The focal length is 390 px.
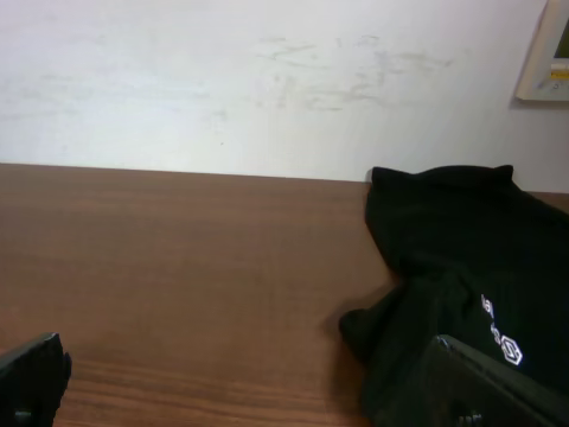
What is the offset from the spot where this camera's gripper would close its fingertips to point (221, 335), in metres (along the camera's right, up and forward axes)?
(-0.044, -0.069, 0.228)

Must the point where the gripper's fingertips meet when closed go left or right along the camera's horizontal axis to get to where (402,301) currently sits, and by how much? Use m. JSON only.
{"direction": "right", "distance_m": 0.096}

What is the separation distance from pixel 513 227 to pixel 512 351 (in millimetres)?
232

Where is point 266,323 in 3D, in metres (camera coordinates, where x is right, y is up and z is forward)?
(-0.017, -0.097, 0.340)

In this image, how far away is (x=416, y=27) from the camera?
1.726 feet

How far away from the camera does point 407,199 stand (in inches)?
22.01

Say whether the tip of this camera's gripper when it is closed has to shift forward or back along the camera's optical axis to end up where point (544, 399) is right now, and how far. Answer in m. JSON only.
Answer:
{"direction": "back", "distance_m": 0.027}

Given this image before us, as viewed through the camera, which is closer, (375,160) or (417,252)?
(417,252)

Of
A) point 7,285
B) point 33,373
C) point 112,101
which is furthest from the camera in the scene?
point 112,101

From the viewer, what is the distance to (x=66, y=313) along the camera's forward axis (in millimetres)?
328

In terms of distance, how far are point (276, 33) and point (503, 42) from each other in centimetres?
30.0

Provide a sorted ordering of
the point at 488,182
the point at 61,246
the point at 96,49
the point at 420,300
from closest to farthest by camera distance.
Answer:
the point at 420,300
the point at 61,246
the point at 96,49
the point at 488,182

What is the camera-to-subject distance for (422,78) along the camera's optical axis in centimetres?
55.8

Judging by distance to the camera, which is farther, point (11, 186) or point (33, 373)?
point (11, 186)

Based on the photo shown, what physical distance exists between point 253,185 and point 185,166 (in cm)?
12.1

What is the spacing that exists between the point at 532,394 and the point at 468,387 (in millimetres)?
15

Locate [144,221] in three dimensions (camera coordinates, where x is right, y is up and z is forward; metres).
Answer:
(-0.180, -0.010, 0.476)

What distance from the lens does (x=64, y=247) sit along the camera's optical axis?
1.357 ft

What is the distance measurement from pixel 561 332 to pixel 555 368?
4.5 centimetres

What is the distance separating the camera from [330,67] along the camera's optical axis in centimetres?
54.8

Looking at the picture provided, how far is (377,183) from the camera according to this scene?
0.600 metres

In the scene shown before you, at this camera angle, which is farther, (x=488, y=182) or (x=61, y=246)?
(x=488, y=182)

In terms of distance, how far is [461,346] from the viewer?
8.7cm

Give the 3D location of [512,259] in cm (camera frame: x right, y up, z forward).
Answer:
(24.8, -5.0, 44.6)

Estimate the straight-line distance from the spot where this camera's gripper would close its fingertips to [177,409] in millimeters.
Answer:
204

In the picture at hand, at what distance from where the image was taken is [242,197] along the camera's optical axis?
55.1 centimetres

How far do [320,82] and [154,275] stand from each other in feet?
1.171
